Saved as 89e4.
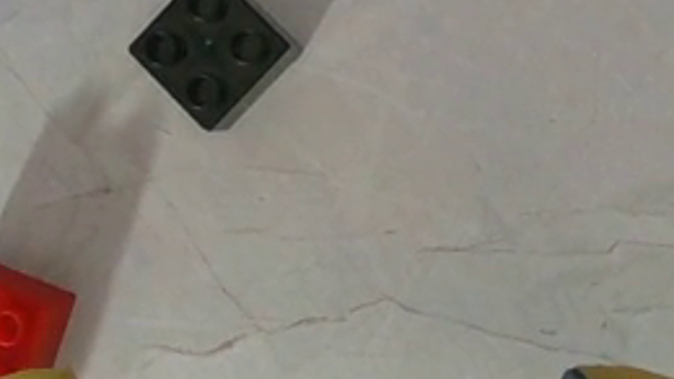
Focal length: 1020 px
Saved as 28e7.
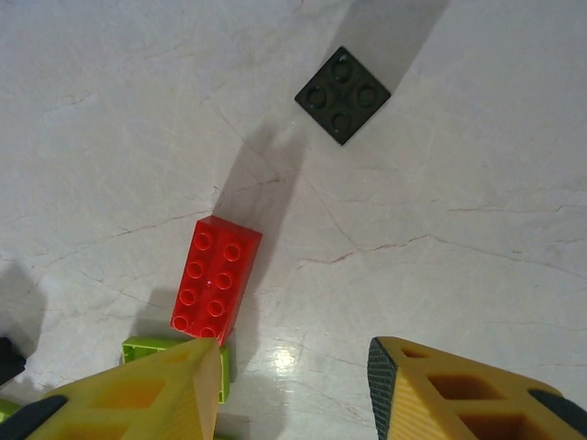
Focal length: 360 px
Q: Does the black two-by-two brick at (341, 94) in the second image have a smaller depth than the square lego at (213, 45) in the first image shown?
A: yes
